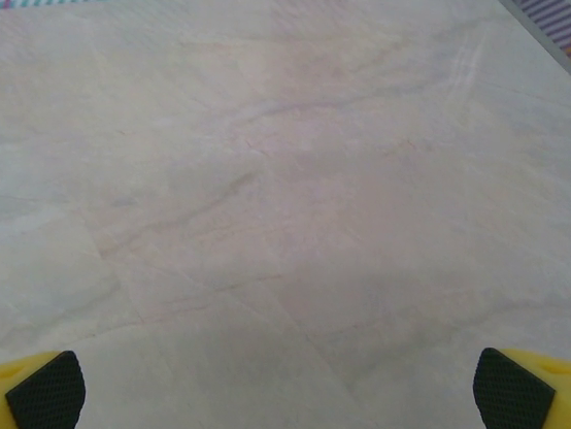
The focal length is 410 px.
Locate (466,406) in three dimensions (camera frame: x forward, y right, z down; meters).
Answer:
(0.165, 0.074, 0.078)

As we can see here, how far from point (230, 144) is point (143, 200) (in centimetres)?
6.4

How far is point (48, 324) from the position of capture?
185 millimetres

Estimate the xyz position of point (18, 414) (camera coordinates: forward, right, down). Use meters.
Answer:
(0.070, -0.048, 0.035)

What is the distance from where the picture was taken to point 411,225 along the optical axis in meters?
0.219

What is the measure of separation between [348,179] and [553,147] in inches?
5.15

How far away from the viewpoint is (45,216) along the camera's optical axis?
0.727 ft

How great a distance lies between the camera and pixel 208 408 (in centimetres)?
16.4

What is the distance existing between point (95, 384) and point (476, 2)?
409 mm

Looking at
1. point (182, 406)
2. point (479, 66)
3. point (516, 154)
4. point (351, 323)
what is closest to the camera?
point (182, 406)

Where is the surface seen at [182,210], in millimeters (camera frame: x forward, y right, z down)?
(224, -57, -2)

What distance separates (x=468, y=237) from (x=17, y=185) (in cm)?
25.9

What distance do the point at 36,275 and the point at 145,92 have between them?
0.490 feet

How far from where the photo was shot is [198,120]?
0.269m

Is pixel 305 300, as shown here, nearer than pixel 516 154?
Yes

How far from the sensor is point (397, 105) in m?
0.278

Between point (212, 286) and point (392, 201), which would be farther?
point (392, 201)

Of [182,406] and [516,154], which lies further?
[516,154]

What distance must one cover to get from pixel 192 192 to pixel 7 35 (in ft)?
0.821

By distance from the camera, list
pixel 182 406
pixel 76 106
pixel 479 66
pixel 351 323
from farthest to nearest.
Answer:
pixel 479 66
pixel 76 106
pixel 351 323
pixel 182 406

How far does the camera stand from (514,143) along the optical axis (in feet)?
0.839

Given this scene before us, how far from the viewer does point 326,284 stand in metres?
0.198

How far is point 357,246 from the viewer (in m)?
0.211
